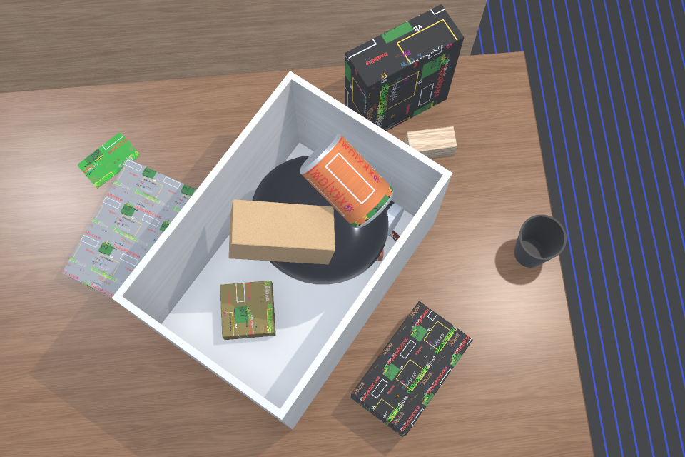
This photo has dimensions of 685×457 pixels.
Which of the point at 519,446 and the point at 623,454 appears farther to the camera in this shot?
the point at 623,454

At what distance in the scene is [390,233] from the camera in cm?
124.4

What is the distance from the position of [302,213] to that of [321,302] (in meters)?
0.203

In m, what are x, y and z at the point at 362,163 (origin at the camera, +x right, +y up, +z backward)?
(0.025, 0.084, -1.050)

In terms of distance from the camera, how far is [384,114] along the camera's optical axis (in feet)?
4.056

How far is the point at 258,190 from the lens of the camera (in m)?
1.120

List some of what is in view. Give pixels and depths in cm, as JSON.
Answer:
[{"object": "box", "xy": [411, 368], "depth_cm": 112.8}]

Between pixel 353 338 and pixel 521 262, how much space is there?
28.1 cm

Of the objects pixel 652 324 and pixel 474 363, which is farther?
pixel 652 324

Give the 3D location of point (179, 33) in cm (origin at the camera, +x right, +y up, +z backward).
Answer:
(-33.2, 39.8, -164.8)

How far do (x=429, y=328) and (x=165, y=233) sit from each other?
39.2cm

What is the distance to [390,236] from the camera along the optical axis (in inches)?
49.30

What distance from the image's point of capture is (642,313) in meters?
2.131

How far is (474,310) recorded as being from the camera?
1.222 meters

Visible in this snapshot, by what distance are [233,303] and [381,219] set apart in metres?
0.252

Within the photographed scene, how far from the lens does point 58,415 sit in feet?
3.857

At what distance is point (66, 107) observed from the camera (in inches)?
51.88

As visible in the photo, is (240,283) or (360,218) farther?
(240,283)
